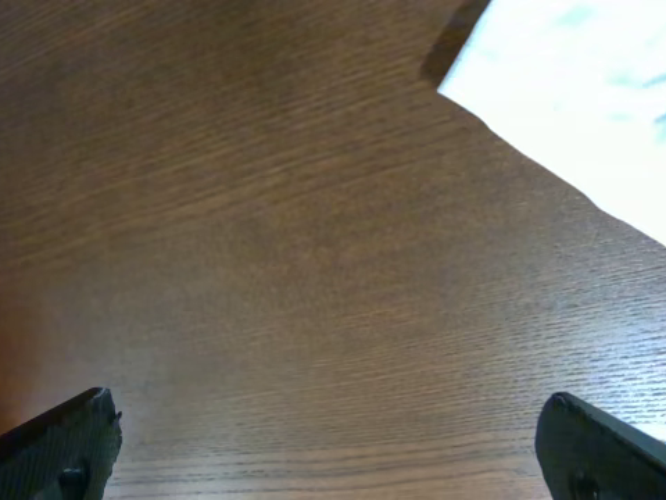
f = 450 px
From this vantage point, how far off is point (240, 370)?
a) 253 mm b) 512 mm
a
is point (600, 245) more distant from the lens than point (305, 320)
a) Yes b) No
b
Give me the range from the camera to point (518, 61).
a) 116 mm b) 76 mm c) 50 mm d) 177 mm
d
